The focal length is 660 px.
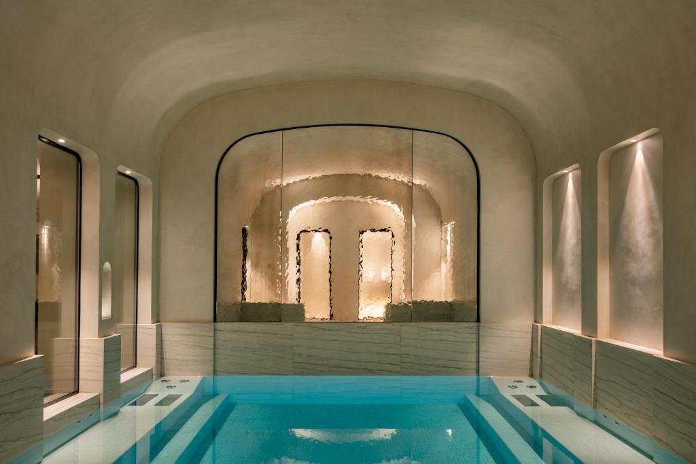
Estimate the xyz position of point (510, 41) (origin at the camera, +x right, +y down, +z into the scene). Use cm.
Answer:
(191, -225, 779)

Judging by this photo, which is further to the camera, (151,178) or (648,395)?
(151,178)

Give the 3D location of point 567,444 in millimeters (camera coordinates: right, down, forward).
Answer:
(2064, 1997, 6191)

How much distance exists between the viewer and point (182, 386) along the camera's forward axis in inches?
363

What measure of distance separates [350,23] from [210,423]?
4.84 meters

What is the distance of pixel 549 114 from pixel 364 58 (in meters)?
2.65

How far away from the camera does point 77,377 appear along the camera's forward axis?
7.62 m

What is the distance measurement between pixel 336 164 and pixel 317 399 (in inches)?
148

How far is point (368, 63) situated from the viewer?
9406 mm

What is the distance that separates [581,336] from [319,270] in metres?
4.12

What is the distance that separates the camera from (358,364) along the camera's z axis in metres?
10.2

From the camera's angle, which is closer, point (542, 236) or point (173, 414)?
point (173, 414)

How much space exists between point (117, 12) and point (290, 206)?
4.58 meters

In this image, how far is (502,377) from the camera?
10.0m

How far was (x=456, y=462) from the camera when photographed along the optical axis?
5.70 metres

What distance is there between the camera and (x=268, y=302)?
10.3 meters

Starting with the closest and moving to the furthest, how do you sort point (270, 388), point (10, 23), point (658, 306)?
point (10, 23), point (658, 306), point (270, 388)

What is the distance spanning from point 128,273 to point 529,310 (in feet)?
19.9

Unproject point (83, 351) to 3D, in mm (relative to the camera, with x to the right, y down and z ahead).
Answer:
(-3080, 1392, 7676)

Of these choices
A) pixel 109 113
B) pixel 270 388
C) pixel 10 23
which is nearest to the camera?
pixel 10 23

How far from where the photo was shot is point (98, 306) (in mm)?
7809

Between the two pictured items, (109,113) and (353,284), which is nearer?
(109,113)

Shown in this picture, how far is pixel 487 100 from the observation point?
34.0 feet
